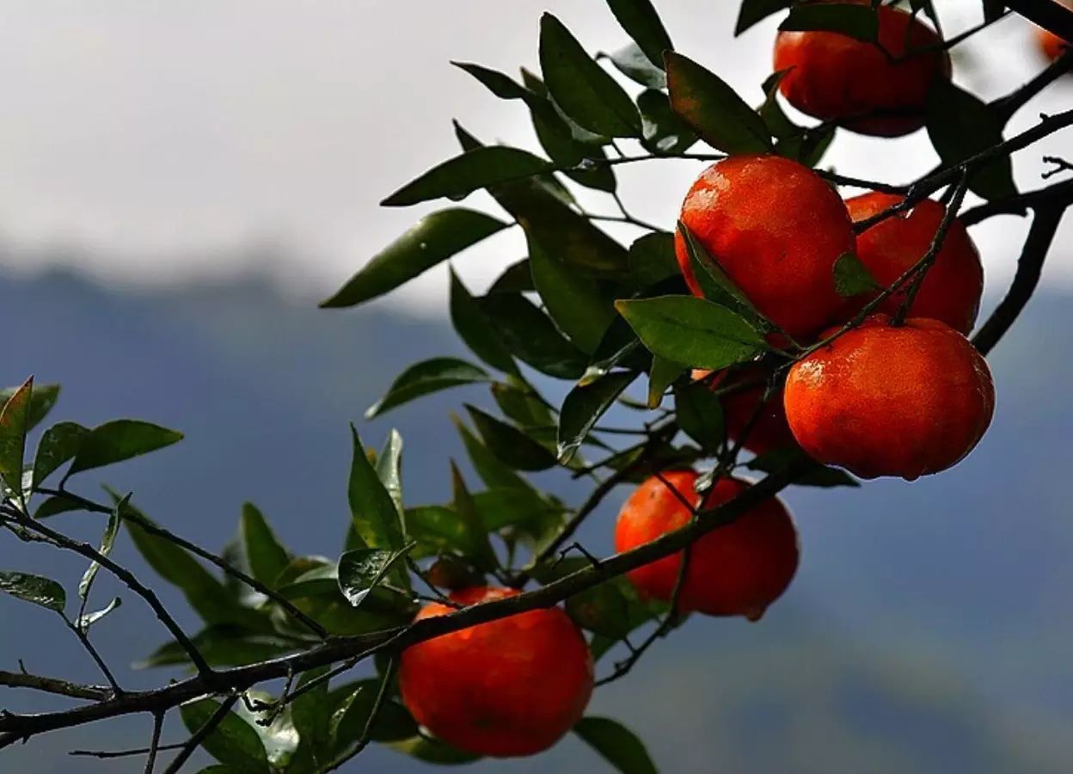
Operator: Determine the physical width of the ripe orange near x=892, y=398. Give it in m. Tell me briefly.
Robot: 0.058 m wide.
